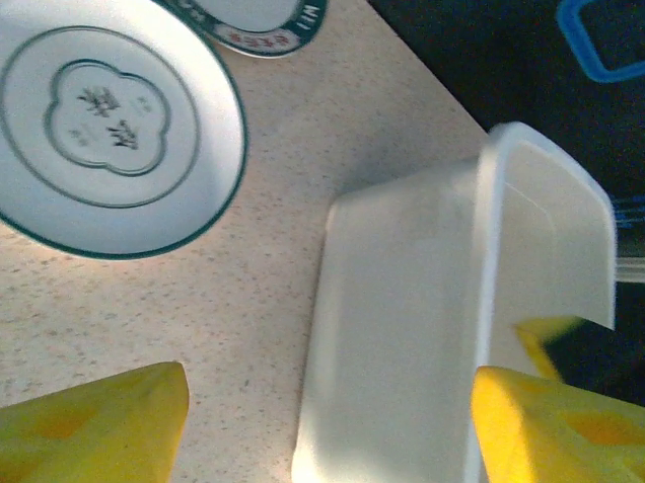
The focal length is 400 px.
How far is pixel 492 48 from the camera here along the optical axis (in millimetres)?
440

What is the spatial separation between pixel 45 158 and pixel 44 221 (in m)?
0.039

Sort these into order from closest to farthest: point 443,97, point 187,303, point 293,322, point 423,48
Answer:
1. point 187,303
2. point 293,322
3. point 423,48
4. point 443,97

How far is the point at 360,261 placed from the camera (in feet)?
1.044

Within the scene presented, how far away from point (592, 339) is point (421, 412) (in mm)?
110

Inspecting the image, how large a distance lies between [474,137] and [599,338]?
0.381 meters

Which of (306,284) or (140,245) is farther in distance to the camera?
(306,284)

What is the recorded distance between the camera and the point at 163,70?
28.3cm

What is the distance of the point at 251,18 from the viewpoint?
1.072 ft

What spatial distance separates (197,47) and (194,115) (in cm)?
4.9

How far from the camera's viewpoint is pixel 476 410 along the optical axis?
0.297 ft

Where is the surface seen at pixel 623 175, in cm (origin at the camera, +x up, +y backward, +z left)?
(9.8, -58.3, -44.9)

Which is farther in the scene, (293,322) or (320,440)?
(293,322)

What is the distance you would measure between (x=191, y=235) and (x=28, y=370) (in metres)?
0.124

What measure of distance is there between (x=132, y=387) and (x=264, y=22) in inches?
13.18

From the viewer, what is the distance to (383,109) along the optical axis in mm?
433

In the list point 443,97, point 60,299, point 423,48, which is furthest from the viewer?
point 443,97

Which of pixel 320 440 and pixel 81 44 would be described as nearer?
pixel 81 44

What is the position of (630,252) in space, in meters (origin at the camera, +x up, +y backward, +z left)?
(-0.023, -0.796, -0.628)

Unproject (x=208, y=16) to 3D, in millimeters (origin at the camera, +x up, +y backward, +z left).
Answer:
(173, -300, 87)

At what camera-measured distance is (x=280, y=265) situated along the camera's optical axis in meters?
0.345

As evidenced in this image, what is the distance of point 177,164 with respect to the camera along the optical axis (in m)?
0.289

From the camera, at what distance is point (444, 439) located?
214mm
